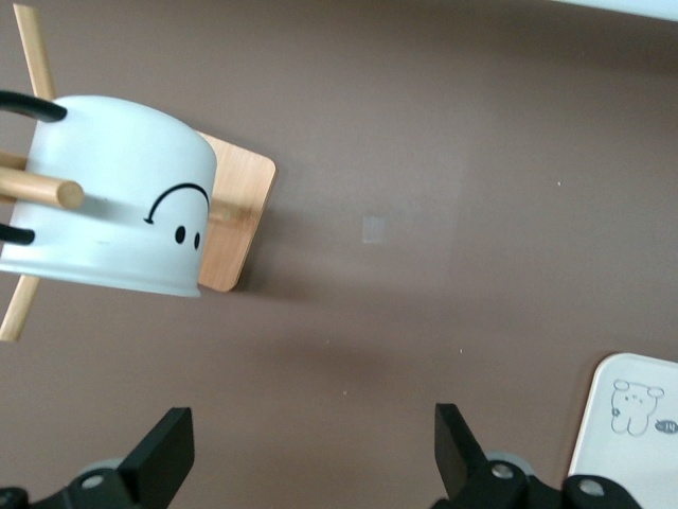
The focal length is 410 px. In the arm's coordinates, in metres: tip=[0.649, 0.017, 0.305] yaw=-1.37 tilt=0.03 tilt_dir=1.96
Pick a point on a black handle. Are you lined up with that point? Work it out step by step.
Black handle: at (43, 110)
Spot straight below the gripper: (341, 288)
Offset right in the image ≈ -0.117 m
Offset up in the image ≈ 0.127 m
Image right, in the arm's axes = (cos(yaw), sin(yaw)) = (cos(-1.37), sin(-1.37)) = (0.199, -0.980)
Image up, in the arm's axes = (-sin(yaw), cos(yaw)) = (0.980, 0.199)
Move = offset right × image right + offset up × image up = -0.117 × (0.199, -0.980) + 0.127 × (0.980, 0.199) = (0.101, 0.140) m
Goal = tip + move = (0.649, 0.017) + (0.101, 0.140) = (0.750, 0.157) m
Distance to move = √(0.101² + 0.140²) = 0.173 m
Lined up (within 0.02 m)? 0.173 ≥ 0.02, so no
